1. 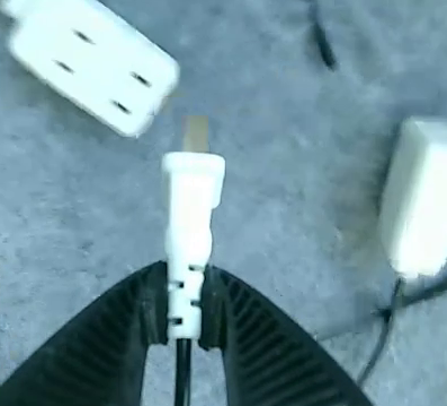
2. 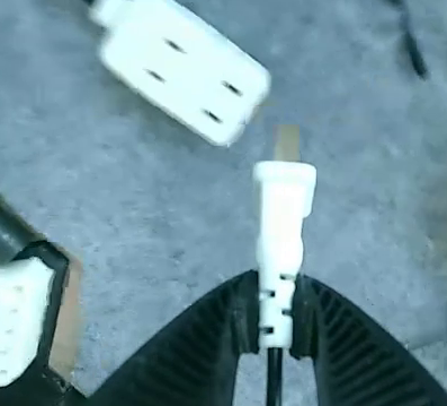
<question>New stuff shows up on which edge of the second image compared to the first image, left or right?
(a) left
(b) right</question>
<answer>(a) left</answer>
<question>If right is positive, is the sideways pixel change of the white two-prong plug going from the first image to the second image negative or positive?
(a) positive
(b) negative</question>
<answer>(a) positive</answer>
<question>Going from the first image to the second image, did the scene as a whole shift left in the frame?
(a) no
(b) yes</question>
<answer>(a) no</answer>
